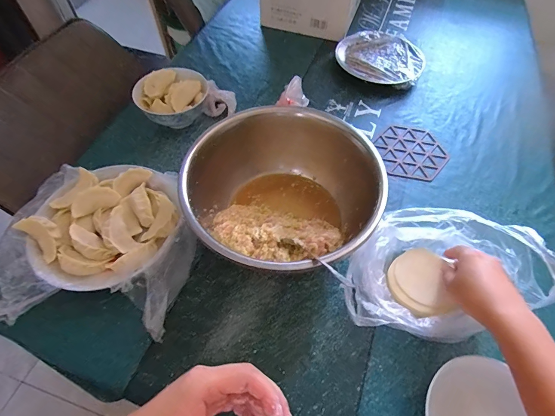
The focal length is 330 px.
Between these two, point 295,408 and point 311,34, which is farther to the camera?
point 311,34

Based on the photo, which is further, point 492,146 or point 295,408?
point 492,146

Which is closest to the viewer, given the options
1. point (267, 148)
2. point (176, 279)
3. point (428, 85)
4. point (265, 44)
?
point (176, 279)

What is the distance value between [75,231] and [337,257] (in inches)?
13.40

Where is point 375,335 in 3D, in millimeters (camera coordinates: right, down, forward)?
(123, 160, 404)

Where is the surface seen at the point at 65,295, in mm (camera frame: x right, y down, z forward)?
(-255, 106, 414)

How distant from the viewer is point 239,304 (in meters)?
0.433

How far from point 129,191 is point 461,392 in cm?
50.2

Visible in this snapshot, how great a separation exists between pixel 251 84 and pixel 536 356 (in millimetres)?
637

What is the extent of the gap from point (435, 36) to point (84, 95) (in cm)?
85.5

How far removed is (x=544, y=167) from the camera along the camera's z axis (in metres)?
0.554

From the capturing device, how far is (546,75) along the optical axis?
3.320ft

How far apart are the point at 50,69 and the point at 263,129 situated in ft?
1.576

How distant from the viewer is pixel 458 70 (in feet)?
2.365

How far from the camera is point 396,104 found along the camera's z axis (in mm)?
654

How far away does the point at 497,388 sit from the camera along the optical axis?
35.7 centimetres

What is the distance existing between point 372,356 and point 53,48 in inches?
29.92

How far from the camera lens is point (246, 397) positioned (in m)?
0.271

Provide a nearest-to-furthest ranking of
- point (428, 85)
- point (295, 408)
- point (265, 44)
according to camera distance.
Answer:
point (295, 408) < point (428, 85) < point (265, 44)

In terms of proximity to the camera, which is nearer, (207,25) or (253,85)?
(253,85)

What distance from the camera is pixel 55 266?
438 mm

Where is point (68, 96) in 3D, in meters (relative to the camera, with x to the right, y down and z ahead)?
(-0.454, -0.245, 0.748)

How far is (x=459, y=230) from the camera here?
1.360 ft
